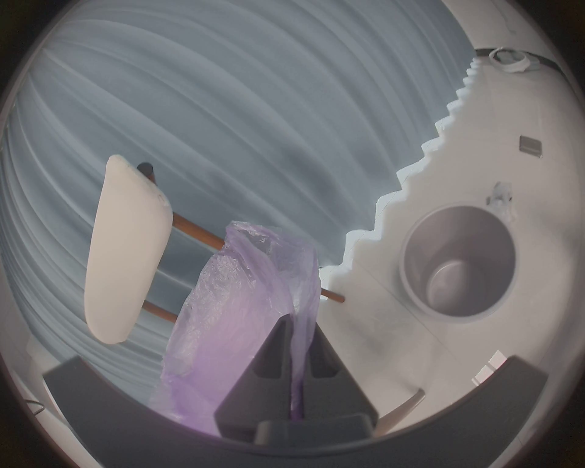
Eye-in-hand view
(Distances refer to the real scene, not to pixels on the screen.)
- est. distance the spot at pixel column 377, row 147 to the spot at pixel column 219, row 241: 0.59 m
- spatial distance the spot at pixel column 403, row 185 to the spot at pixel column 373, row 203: 0.20 m
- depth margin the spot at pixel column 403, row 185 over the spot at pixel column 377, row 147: 0.15 m
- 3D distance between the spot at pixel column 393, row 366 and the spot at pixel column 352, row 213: 0.53 m
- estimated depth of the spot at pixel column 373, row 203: 0.63 m
